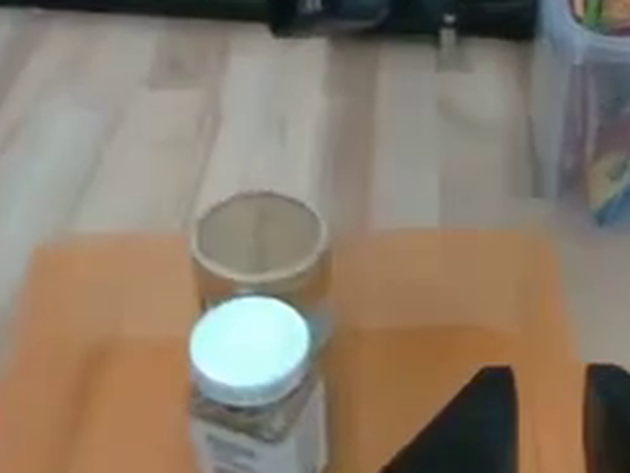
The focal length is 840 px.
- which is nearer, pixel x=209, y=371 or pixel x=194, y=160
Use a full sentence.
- Checking pixel x=209, y=371 against pixel x=194, y=160, the one with less depth is pixel x=209, y=371.
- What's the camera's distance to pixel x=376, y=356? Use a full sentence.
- Pixel x=376, y=356 is at a depth of 46.1 cm.
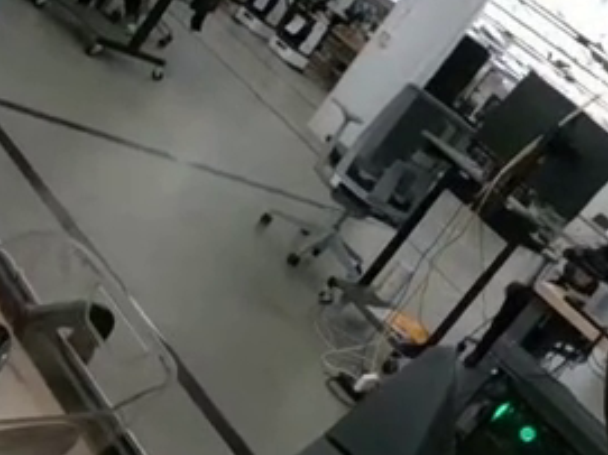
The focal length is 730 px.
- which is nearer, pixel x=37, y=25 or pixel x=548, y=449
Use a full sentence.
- Checking pixel x=37, y=25 against pixel x=548, y=449, the one with less depth is pixel x=548, y=449.
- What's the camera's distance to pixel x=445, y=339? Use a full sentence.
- Pixel x=445, y=339 is at a depth of 357.2 cm.
